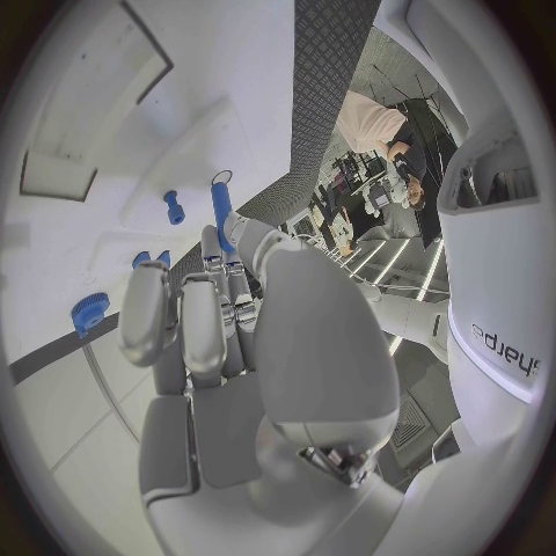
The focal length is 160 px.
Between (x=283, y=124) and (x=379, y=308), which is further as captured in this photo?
(x=379, y=308)

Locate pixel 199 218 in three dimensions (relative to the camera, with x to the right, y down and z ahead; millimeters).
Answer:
(-89, -58, 174)

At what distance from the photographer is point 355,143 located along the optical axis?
1.03 metres

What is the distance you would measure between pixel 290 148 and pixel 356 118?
48.33 inches

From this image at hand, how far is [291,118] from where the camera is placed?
0.12 m

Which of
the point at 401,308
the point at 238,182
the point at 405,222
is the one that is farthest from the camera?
the point at 405,222

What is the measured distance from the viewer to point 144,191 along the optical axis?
8.3 centimetres

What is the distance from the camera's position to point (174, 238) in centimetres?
17.0

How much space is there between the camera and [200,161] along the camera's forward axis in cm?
10.1

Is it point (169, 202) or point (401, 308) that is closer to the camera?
point (169, 202)

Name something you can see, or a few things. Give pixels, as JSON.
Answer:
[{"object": "blue peg", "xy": [220, 207]}]

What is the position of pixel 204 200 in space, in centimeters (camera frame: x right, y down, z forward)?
(-7.3, -6.6, 15.1)

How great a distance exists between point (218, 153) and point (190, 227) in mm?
97

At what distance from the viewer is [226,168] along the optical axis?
0.13 meters

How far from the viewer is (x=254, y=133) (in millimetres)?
111

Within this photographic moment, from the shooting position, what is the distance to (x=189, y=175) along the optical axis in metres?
0.10

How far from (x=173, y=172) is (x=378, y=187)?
2.71 m

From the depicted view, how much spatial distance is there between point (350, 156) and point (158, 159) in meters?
2.78
